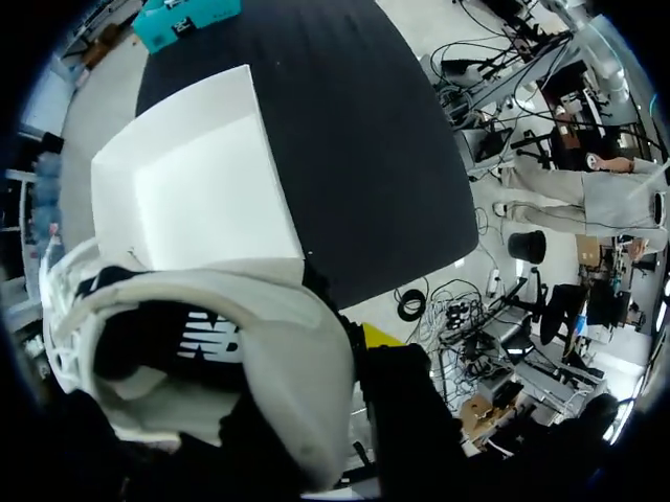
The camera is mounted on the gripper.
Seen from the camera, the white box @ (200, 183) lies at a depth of 32.8 cm.
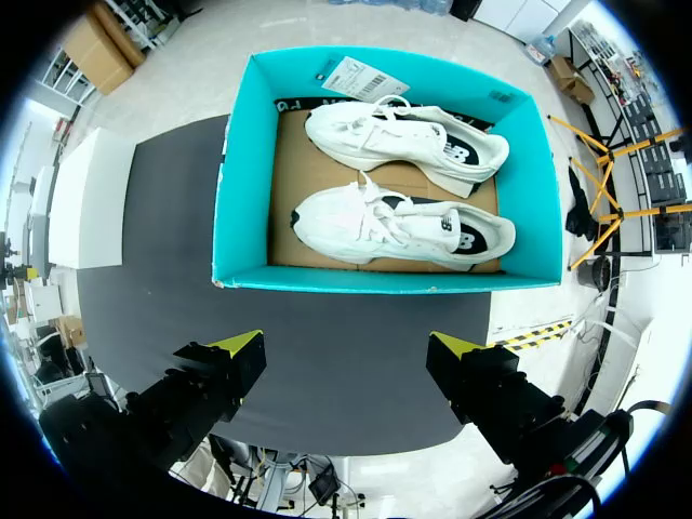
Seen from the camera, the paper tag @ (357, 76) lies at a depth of 24.5 cm.
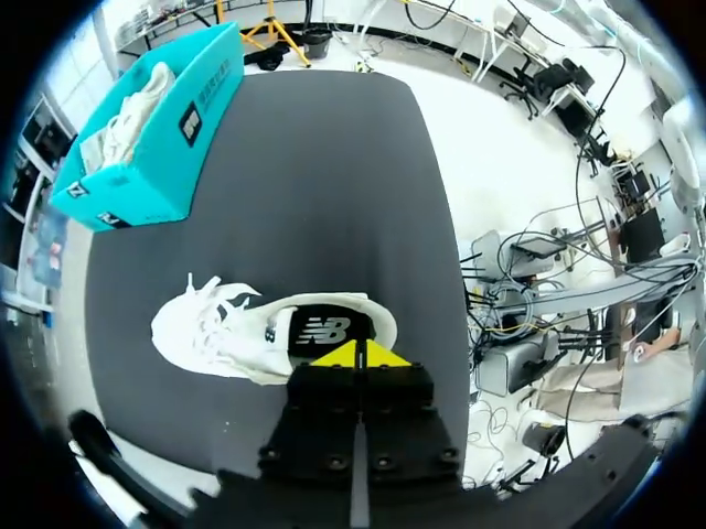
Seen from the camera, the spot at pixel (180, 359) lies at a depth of 19.0 cm.
